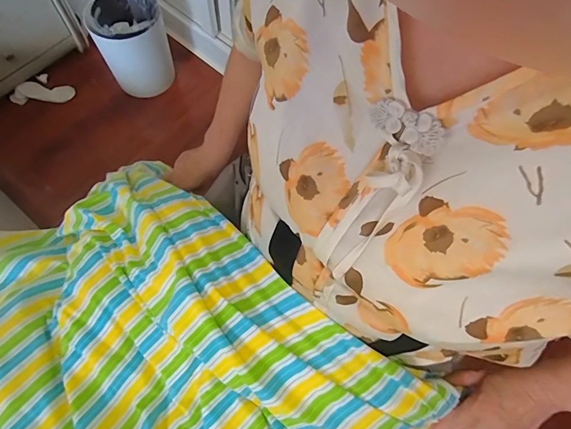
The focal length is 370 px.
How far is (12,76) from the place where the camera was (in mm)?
1108

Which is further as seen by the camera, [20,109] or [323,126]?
[20,109]

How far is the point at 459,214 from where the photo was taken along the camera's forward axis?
233mm

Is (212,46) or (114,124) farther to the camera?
(212,46)

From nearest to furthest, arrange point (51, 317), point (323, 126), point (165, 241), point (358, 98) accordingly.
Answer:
point (358, 98)
point (323, 126)
point (165, 241)
point (51, 317)

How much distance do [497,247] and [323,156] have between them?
12.9 cm

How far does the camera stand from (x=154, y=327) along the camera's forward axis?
501 millimetres

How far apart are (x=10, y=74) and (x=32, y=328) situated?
0.97 meters

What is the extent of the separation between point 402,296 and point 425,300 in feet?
0.05

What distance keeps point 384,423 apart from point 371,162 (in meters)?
0.32

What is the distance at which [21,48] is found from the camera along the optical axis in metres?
1.07

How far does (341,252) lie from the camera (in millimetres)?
285

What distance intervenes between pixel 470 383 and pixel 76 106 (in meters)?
1.30

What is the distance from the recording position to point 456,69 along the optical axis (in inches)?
8.03

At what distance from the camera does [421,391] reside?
0.43 meters

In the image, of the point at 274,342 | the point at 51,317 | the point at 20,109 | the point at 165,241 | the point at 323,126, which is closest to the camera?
the point at 323,126

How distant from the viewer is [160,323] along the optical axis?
47.4 cm

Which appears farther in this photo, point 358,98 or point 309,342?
point 309,342

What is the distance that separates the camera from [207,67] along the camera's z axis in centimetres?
132.9

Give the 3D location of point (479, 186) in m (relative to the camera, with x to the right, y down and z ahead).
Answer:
(0.115, -0.017, 0.221)

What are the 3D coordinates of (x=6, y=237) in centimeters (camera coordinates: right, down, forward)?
(-49.5, 4.0, 63.3)

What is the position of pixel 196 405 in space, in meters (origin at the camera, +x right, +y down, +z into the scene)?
(-0.120, 0.254, 0.492)

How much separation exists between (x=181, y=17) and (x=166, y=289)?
40.52 inches
